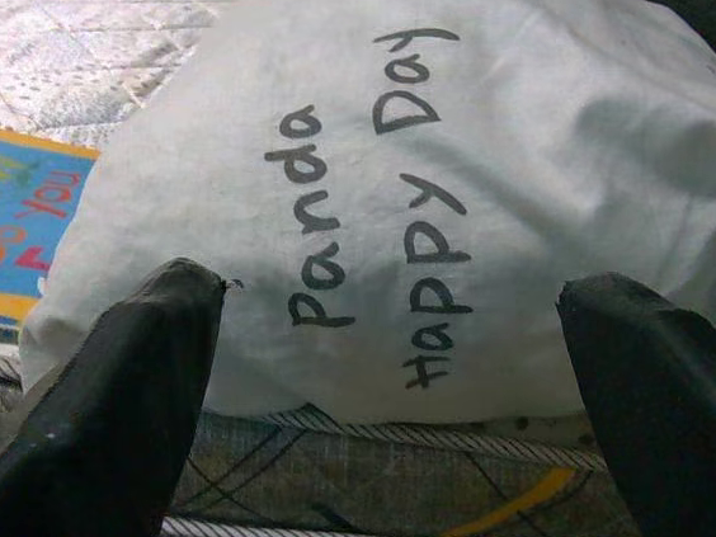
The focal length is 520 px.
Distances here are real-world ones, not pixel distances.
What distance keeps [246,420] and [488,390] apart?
110 millimetres

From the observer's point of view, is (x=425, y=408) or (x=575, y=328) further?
(x=425, y=408)

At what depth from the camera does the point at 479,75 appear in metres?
0.188

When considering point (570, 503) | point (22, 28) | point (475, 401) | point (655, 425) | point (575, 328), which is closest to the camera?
point (655, 425)

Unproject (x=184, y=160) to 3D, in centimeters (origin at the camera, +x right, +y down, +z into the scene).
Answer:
(-6.5, -4.0, 19.3)

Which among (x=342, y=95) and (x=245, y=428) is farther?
(x=245, y=428)

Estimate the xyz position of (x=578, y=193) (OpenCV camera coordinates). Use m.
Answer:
(0.070, -0.024, 0.165)

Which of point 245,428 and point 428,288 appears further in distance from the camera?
point 245,428

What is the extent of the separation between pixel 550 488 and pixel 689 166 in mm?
162

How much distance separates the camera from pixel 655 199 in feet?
0.543

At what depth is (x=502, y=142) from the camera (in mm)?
173

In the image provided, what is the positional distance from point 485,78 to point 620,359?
0.134 meters

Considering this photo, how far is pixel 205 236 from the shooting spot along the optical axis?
0.592 feet

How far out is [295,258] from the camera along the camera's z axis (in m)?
0.175

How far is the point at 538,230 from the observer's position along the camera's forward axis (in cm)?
16.6

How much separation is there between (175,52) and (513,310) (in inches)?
21.30

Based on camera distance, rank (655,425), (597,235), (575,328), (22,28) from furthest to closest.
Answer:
1. (22,28)
2. (597,235)
3. (575,328)
4. (655,425)

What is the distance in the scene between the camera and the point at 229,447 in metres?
0.238

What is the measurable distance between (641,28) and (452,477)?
9.04 inches

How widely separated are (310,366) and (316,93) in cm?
10.2

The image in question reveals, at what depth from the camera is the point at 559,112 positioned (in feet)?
0.569

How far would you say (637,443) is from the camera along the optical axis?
0.076m

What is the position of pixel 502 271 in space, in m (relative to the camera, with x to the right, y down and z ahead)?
(0.047, 0.001, 0.168)
